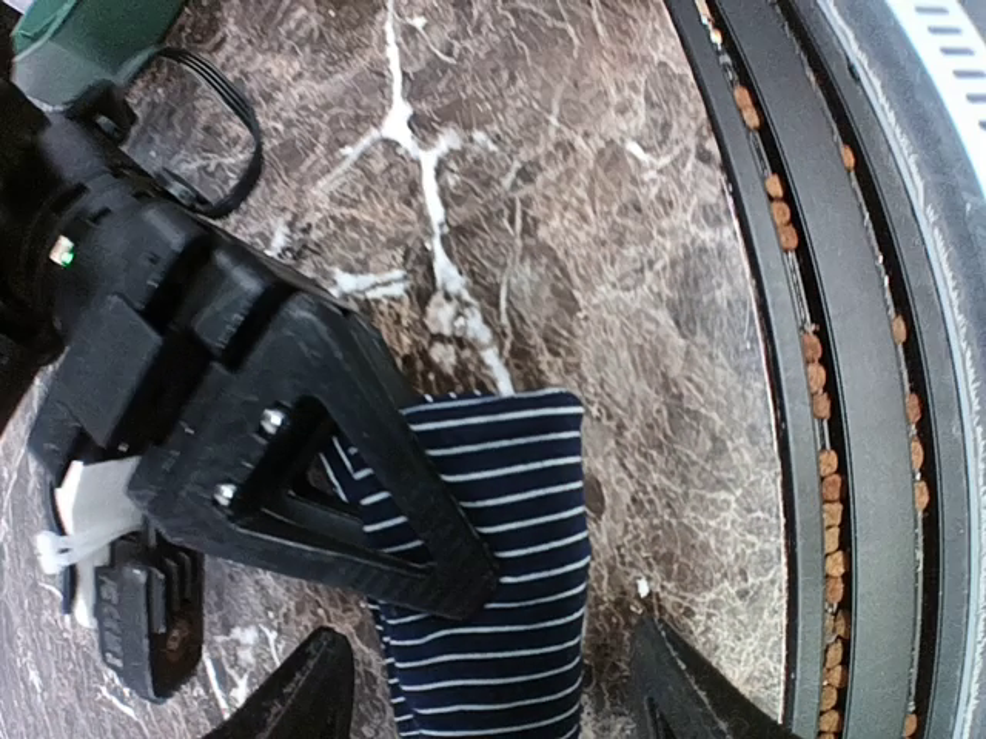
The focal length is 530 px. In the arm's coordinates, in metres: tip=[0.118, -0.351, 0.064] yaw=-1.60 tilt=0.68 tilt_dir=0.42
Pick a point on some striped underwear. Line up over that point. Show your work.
Striped underwear: at (498, 673)
Spot straight below the gripper: (527, 618)
Error right in the image ≈ -0.007 m
Error up in the image ≈ -0.014 m
Image right, in the arm's axes = (cos(yaw), sin(yaw)) = (cos(-1.60), sin(-1.60)) = (-0.029, -1.000)
Image up, in the arm's axes = (-sin(yaw), cos(yaw)) = (1.000, -0.029)
Move = error right × image right + error up × image up = -0.007 × (-0.029, -1.000) + (-0.014) × (1.000, -0.029) = (-0.014, 0.007) m
New position = tip + move = (0.118, -0.351) + (-0.014, 0.007) = (0.104, -0.344) m
Distance to move = √((-0.014)² + 0.007²) = 0.016 m
Lined up before moving (within 0.02 m)? 0.016 < 0.02, so yes
